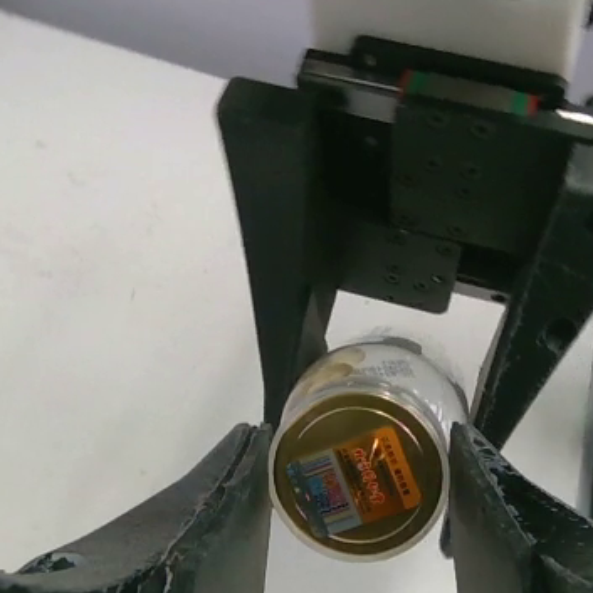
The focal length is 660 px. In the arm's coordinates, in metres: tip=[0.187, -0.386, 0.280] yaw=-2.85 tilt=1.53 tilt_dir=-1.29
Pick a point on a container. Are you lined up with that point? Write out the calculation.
Container: at (360, 442)
Going straight down, the gripper lands at: (364, 440)
Error right in the image ≈ -0.002 m
Error up in the image ≈ -0.006 m
Image right, in the arm's axes = (cos(yaw), sin(yaw)) = (cos(-2.85), sin(-2.85)) = (-0.958, -0.287)
Image up, in the arm's axes = (-sin(yaw), cos(yaw)) = (0.287, -0.958)
Move = error right × image right + error up × image up = -0.002 × (-0.958, -0.287) + (-0.006) × (0.287, -0.958) = (0.000, 0.006) m
New position = tip + move = (0.187, -0.386) + (0.000, 0.006) = (0.187, -0.380) m
Length of the move = √(0.000² + 0.006²) = 0.006 m
Lined up (within 0.02 m)? 0.006 < 0.02, so yes
